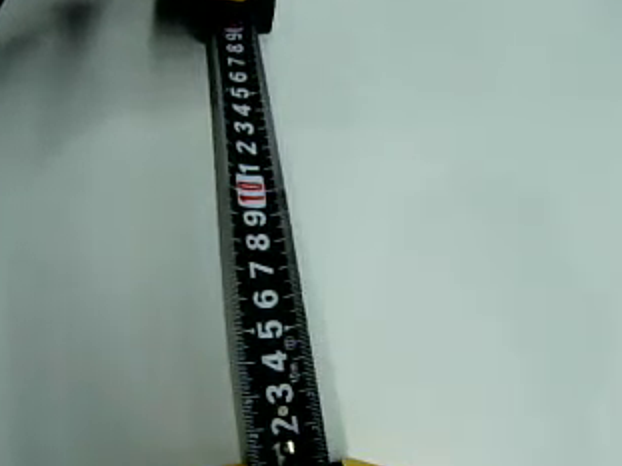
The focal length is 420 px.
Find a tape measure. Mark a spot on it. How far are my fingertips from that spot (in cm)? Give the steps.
Where the fingertips would meet: pixel (307, 446), depth: about 12.5 cm
Tape measure: pixel (275, 375), depth: about 11.6 cm
Forward = object depth - fingertip depth = 11.6 - 12.5 = -0.9 cm
Right of the fingertips: about -1.0 cm
Down from the fingertips: about -2.7 cm
Distance = sqrt(forward^2 + right^2 + down^2) = sqrt((-0.9)^2 + (-1.0)^2 + (-2.7)^2) = 3.0 cm
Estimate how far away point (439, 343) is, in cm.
14.2
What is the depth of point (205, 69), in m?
0.19
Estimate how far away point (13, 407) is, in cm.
13.4
